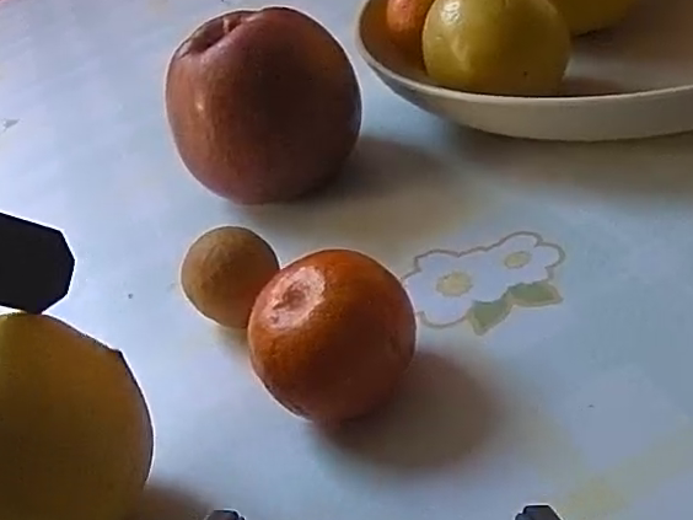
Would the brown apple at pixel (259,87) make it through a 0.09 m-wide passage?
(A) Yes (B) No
A
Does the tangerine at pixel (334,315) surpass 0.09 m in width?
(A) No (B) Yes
A
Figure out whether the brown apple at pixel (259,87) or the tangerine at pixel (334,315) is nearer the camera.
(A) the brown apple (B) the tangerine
B
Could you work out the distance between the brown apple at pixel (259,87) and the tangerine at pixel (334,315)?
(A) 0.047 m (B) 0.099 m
B
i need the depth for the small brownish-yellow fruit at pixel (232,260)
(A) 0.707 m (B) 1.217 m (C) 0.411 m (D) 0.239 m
D
